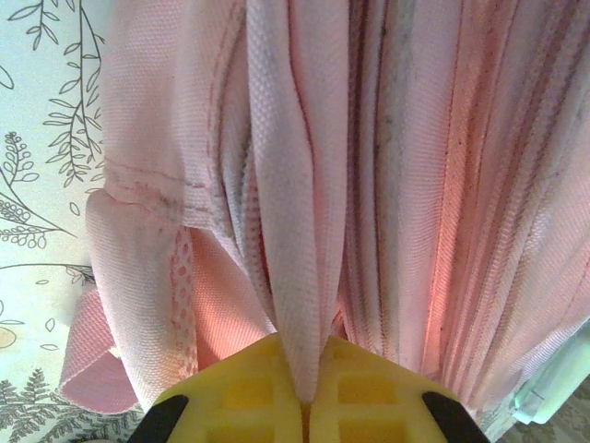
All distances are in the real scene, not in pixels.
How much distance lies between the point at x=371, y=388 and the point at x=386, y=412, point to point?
0.011 meters.
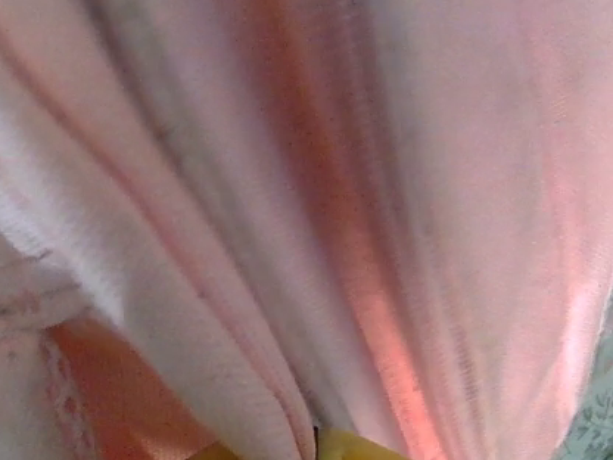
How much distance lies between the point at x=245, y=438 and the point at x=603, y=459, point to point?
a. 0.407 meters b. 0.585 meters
b. 0.585 meters
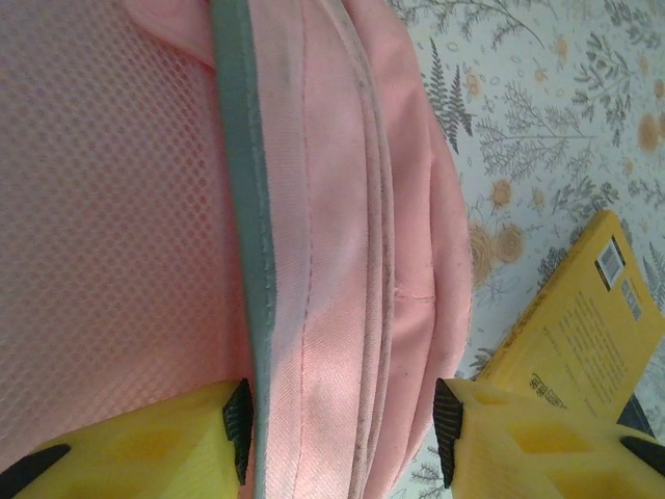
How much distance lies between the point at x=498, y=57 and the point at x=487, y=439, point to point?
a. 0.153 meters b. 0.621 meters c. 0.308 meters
c. 0.308 meters
